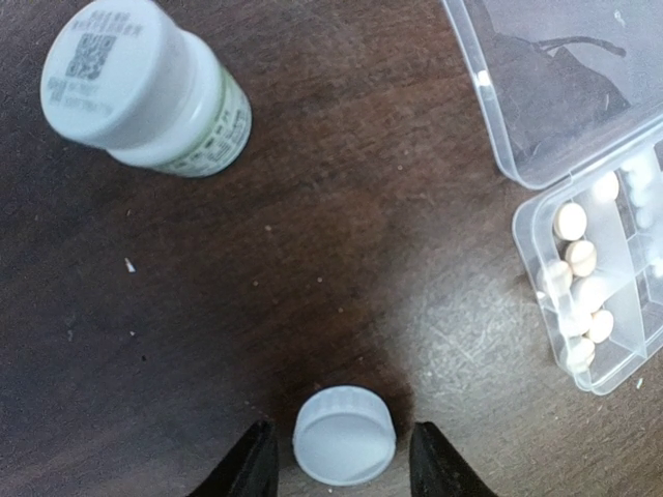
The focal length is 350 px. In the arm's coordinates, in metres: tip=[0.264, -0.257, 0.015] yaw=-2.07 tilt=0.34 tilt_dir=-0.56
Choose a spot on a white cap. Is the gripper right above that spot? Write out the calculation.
White cap: pixel (344, 440)
Spot straight below the gripper: (344, 439)
Gap right in the image ≈ -0.001 m
Gap up in the image ≈ 0.004 m
Image right, in the arm's axes = (cos(yaw), sin(yaw)) = (cos(-2.07), sin(-2.07)) = (-0.479, -0.878)
Image up, in the arm's axes = (-sin(yaw), cos(yaw)) = (0.878, -0.479)
Move = gap right · image right + gap up · image up = -0.001 · (-0.479, -0.878) + 0.004 · (0.878, -0.479) = (0.004, -0.001) m
Target = tip + move = (0.264, -0.257) + (0.004, -0.001) = (0.268, -0.258) m
Length of the move = √(0.004² + (-0.001)²) = 0.004 m
Lined up (within 0.02 m)? 0.004 < 0.02, so yes
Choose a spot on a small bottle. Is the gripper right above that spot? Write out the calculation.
Small bottle: pixel (137, 88)
Spot straight below the gripper: (344, 439)
Gap right in the image ≈ -0.031 m
Gap up in the image ≈ 0.081 m
Image right, in the arm's axes = (cos(yaw), sin(yaw)) = (cos(-2.07), sin(-2.07)) = (-0.479, -0.878)
Image up, in the arm's axes = (-sin(yaw), cos(yaw)) = (0.878, -0.479)
Move = gap right · image right + gap up · image up = -0.031 · (-0.479, -0.878) + 0.081 · (0.878, -0.479) = (0.086, -0.012) m
Target = tip + move = (0.264, -0.257) + (0.086, -0.012) = (0.350, -0.269) m
Length of the move = √(0.086² + (-0.012)²) = 0.087 m
Lined up (within 0.02 m)? 0.087 ≥ 0.02, so no
